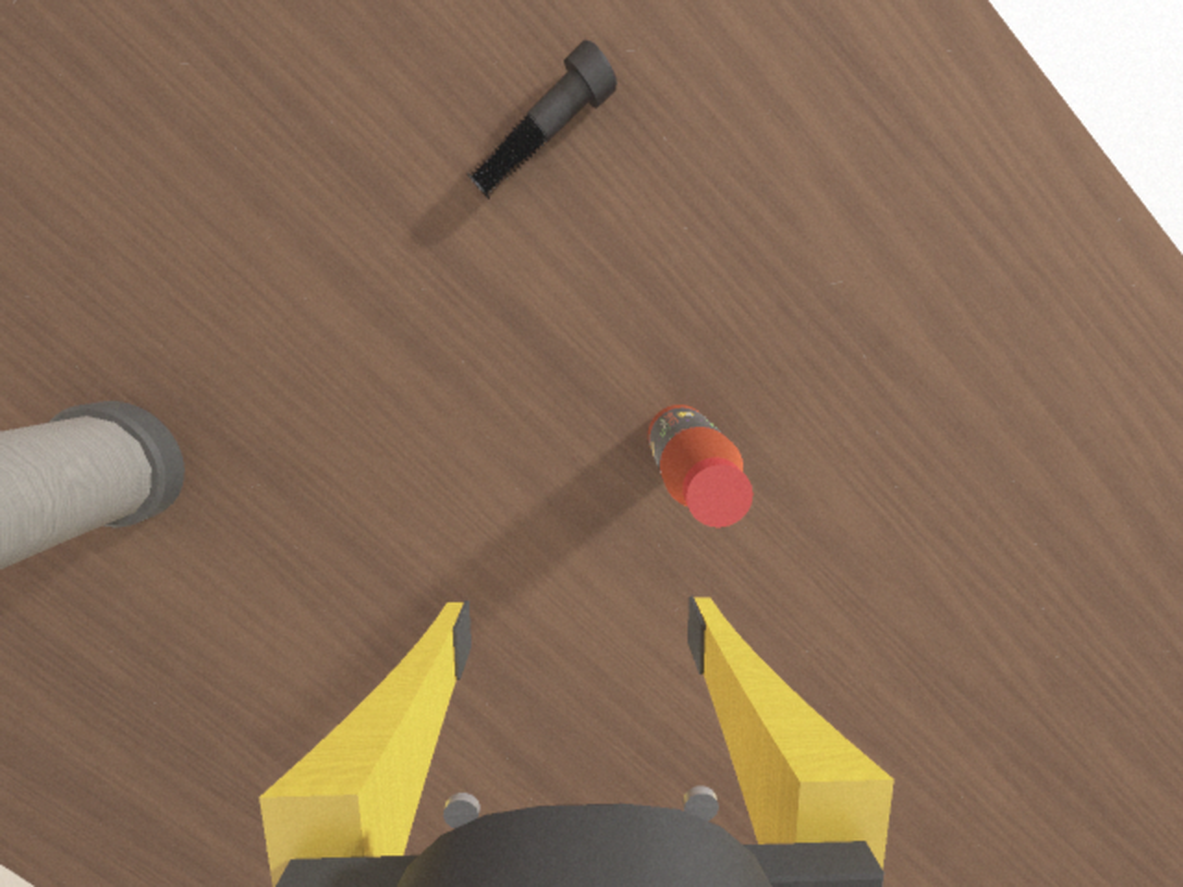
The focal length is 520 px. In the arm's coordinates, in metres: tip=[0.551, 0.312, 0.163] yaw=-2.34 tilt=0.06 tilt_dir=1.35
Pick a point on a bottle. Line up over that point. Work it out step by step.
Bottle: at (699, 466)
Spot straight below the gripper: (593, 447)
Offset right in the picture ≈ 0.052 m
Offset up in the picture ≈ 0.022 m, ignoring height (the point only appears below the landing spot because of the viewpoint)
Picture right, in the arm's axes = (cos(yaw), sin(yaw)) = (cos(-2.34), sin(-2.34)) = (-0.696, -0.718)
Picture up, in the arm's axes = (-sin(yaw), cos(yaw)) = (0.718, -0.696)
Move = offset right · picture right + offset up · picture up = 0.052 · (-0.696, -0.718) + 0.022 · (0.718, -0.696) = (-0.020, -0.053) m
New position = tip + move = (0.551, 0.312) + (-0.020, -0.053) = (0.531, 0.259) m
Distance to move = √((-0.020)² + (-0.053)²) = 0.057 m
Lined up before the move (within 0.02 m)? 0.057 ≥ 0.02, so no
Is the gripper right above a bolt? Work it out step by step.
Bolt: at (551, 113)
Spot straight below the gripper: (593, 447)
Offset right in the picture ≈ -0.024 m
Offset up in the picture ≈ 0.207 m
Picture right, in the arm's axes = (cos(yaw), sin(yaw)) = (cos(-2.34), sin(-2.34)) = (-0.696, -0.718)
Picture up, in the arm's axes = (-sin(yaw), cos(yaw)) = (0.718, -0.696)
Move = offset right · picture right + offset up · picture up = -0.024 · (-0.696, -0.718) + 0.207 · (0.718, -0.696) = (0.165, -0.127) m
New position = tip + move = (0.551, 0.312) + (0.165, -0.127) = (0.716, 0.185) m
Distance to move = √(0.165² + (-0.127)²) = 0.208 m
Lined up (within 0.02 m)? 0.208 ≥ 0.02, so no
